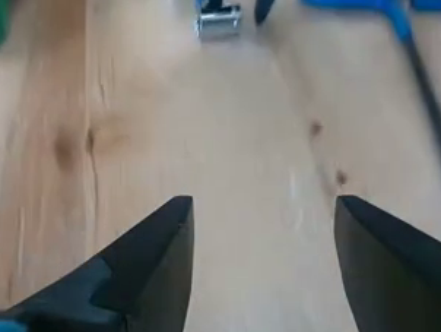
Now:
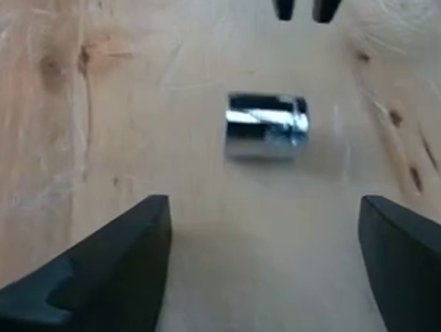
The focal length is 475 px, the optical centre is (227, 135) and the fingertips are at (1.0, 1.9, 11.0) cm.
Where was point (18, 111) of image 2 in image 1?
[39, 187]
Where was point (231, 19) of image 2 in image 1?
[209, 101]
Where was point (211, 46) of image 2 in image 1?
[192, 124]
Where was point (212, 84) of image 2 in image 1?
[194, 158]
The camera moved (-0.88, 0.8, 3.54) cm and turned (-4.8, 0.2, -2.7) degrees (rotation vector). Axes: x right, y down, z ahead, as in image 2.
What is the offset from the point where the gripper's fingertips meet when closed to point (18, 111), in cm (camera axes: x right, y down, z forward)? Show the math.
In image 1: (39, 187)
Lens distortion: small
With the camera's turn undone = (39, 187) rotated by (4.8, -0.2, 2.7) degrees = (37, 138)
Disparity in y = 138 - 111 = 27 px
Pixels from centre = 138 - 135 = 3 px
Depth = (focal length * move down - pixels from centre * move ahead) / disparity = (475 * 0.8 - 3 * 3.54) / 27 = (380 - 10.62) / 27 = 369.38 / 27 = 13.7 cm
Right of the camera = (x - centre x) * depth / focal length = (18 - 227) * 13.7 / 475 = -6.0 cm
Down from the camera = (y - centre y) * depth / focal length = (111 - 135) * 13.7 / 475 = -0.7 cm
Offset = (right, down, depth) - fingertips = (-6.0, -0.7, 13.7) - (1.0, 1.9, 11.0) = (-7.0, -2.6, 2.7) cm
Between the fingers? no
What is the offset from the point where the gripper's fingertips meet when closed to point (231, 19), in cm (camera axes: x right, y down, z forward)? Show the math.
In image 1: (209, 101)
Lens distortion: small
With the camera's turn undone = (209, 101) rotated by (4.8, -0.2, 2.7) degrees = (210, 60)
Disparity in y = 60 - 19 = 41 px
Pixels from centre = 60 - 135 = -75 px
Depth = (focal length * move down - pixels from centre * move ahead) / disparity = (475 * 0.8 - (-75) * 3.54) / 41 = (380 - (-265.5)) / 41 = 645.5 / 41 = 15.7 cm
Right of the camera = (x - centre x) * depth / focal length = (231 - 227) * 15.7 / 475 = 0.1 cm
Down from the camera = (y - centre y) * depth / focal length = (19 - 135) * 15.7 / 475 = -3.8 cm
Offset = (right, down, depth) - fingertips = (0.1, -3.8, 15.7) - (1.0, 1.9, 11.0) = (-0.9, -5.7, 4.7) cm
Between the fingers? no
